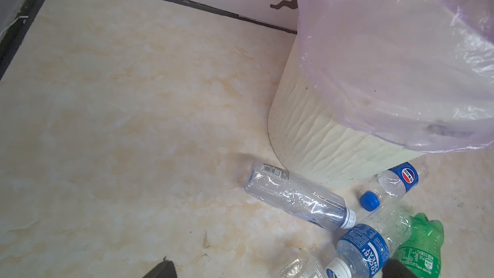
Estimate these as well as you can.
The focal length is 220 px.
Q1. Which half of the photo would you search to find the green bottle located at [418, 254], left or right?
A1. Right.

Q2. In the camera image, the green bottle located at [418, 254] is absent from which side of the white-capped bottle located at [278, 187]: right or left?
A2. Left.

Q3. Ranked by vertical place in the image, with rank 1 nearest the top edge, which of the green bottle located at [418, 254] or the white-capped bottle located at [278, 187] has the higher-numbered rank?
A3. The green bottle.

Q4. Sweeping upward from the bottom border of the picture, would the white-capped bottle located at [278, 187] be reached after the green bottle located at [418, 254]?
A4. Yes.

